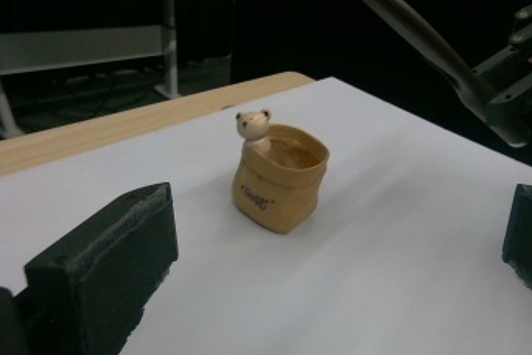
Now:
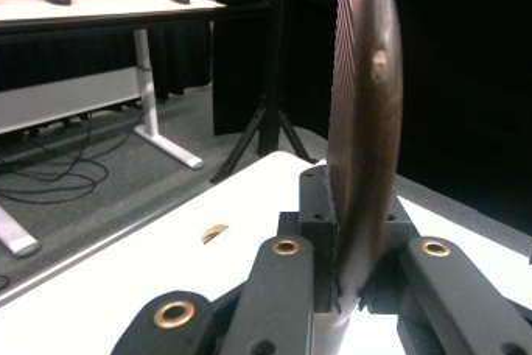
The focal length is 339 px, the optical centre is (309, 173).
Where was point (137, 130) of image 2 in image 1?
[157, 88]
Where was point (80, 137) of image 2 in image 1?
[103, 90]
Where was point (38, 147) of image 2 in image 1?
[67, 93]
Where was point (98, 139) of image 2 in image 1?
[120, 93]
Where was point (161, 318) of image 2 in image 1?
on the gripper
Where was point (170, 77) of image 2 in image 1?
[192, 43]
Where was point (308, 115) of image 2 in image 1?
hidden
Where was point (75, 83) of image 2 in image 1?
[104, 32]
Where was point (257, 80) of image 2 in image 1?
[274, 43]
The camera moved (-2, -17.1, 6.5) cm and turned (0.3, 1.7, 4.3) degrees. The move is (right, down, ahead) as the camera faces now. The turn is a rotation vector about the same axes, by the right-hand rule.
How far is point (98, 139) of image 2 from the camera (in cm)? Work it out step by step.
Same point in image 1: (120, 93)
Lens distortion: small
Corrected for the turn = (120, 93) rotated by (-0.3, -1.7, -4.3) degrees = (101, 108)
Shift in y = 108 - 139 = -31 px
Pixels from centre = 108 - 173 = -65 px
Depth = (focal length × move down - pixels from centre × move ahead) / shift = (339 × (-17.1) - (-65) × 6.5) / (-31) = (-5796.9 - (-422.5)) / (-31) = -5374.4 / (-31) = 173.4 cm
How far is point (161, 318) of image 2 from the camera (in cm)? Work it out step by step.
Same point in image 1: it moves with the camera, so can't triangulate
Depth ≈ 5.6 cm
